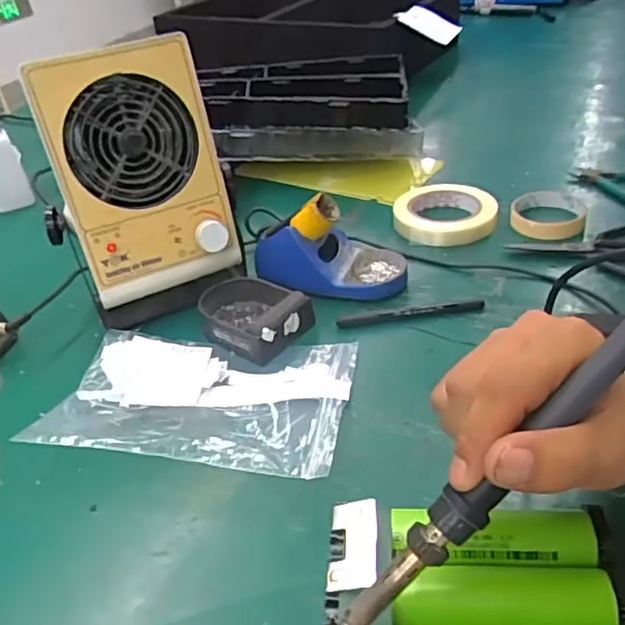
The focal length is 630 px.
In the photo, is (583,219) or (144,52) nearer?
(144,52)

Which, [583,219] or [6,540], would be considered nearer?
[6,540]

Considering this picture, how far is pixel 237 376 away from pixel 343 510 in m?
0.222

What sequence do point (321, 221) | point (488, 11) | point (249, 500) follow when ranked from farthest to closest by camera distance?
point (488, 11), point (321, 221), point (249, 500)

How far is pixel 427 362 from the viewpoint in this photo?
0.536m

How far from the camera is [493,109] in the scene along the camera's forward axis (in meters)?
1.014

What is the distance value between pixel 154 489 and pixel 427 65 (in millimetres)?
1025

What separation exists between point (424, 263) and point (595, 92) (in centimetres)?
59.4

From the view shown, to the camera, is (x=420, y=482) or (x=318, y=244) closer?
(x=420, y=482)

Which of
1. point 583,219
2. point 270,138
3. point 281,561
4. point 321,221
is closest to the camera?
point 281,561

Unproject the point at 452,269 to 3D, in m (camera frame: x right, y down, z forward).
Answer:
(0.144, -0.044, 0.645)

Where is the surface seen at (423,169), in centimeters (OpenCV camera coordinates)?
(14.8, -19.1, 83.8)

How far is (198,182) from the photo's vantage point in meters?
0.575

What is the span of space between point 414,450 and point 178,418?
0.181 m

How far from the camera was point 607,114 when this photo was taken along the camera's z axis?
37.09 inches

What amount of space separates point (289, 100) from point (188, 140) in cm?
27.5

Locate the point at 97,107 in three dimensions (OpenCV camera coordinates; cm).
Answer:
(-17.9, -17.0, 52.4)

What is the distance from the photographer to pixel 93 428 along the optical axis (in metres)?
0.468

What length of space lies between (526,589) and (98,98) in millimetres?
471

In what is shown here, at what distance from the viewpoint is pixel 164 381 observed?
533 mm

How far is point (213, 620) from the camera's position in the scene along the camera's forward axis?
37.0 centimetres

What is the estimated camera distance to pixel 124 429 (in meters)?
0.466

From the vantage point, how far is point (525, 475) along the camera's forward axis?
0.234 metres
